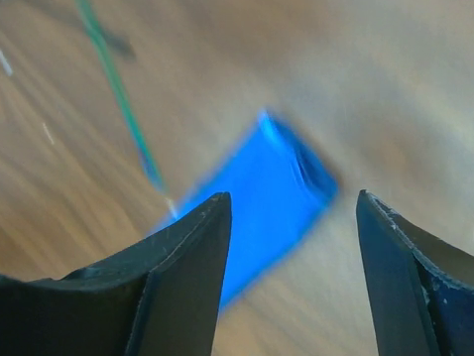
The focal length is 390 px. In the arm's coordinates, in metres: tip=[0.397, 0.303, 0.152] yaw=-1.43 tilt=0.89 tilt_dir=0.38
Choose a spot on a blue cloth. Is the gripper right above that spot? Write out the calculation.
Blue cloth: at (281, 186)
Going straight down, the gripper lands at: (350, 173)
Gap right in the image: about -0.046 m
Gap up in the image: about -0.008 m
Image right, in the arm's axes = (cos(yaw), sin(yaw)) = (cos(-1.43), sin(-1.43)) = (0.140, -0.990)
Image up, in the arm's axes = (-sin(yaw), cos(yaw)) = (0.990, 0.140)
Move = gap right * image right + gap up * image up = -0.046 * (0.140, -0.990) + (-0.008) * (0.990, 0.140) = (-0.014, 0.044) m
Target = tip + move = (0.397, 0.303) + (-0.014, 0.044) = (0.383, 0.347) m
Length of the move = sqrt((-0.014)^2 + 0.044^2) = 0.046 m
Lined up (within 0.02 m)? 0.046 >= 0.02, so no
